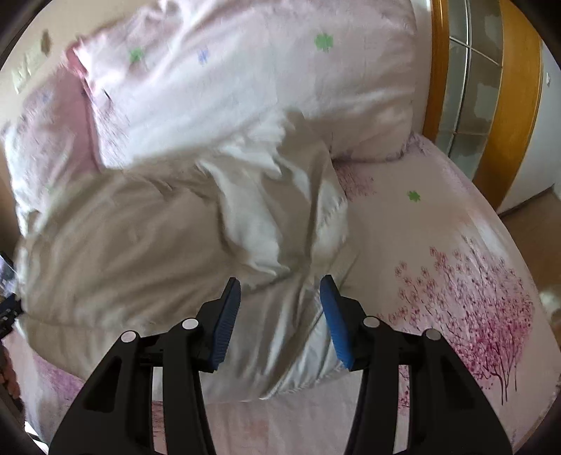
[request] Which one is more in the foreground, the point at 144,349 or the point at 461,193?
[reply] The point at 144,349.
[request] I want to know how far the point at 423,316 is from the camera.
[reply] 0.149 meters.
[request] How far is the point at 255,212 from where the picture was taken?
[reply] 0.155 meters.
[request] distance camera the point at 245,67
[reply] 0.198 meters.
[request] Please give distance of the point at 349,81 from the point at 423,316.
[reply] 0.277 meters.
[request] What depth would a depth sensor at the camera report for the point at 432,234?
[reply] 0.202 meters.
[request] So how far away from us is the point at 349,81 in this picture?
[reply] 0.217 meters.
